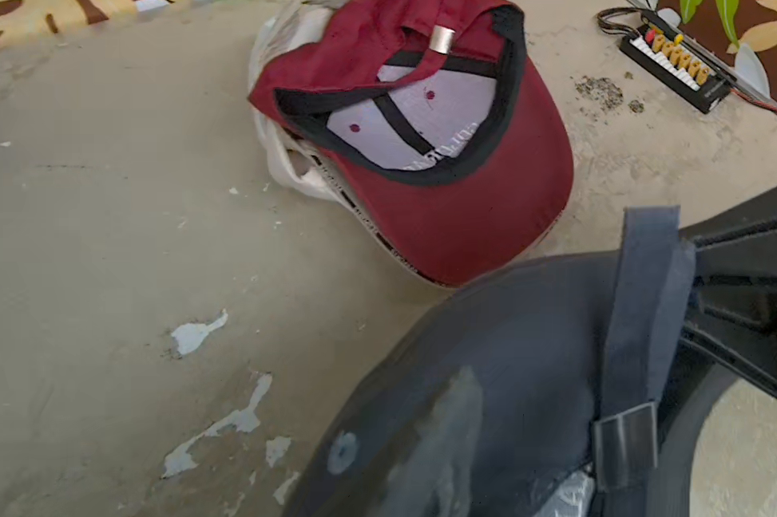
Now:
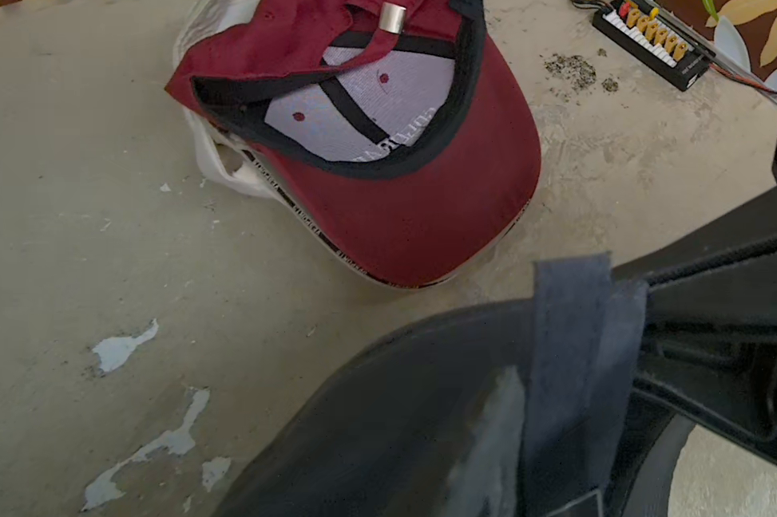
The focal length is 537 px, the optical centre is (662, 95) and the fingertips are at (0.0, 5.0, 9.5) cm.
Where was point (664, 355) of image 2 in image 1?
[704, 312]
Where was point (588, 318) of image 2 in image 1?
[661, 258]
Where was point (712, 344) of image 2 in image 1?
[745, 306]
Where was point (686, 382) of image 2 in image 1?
[722, 334]
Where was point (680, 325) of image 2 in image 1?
[722, 278]
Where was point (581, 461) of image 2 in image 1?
[644, 376]
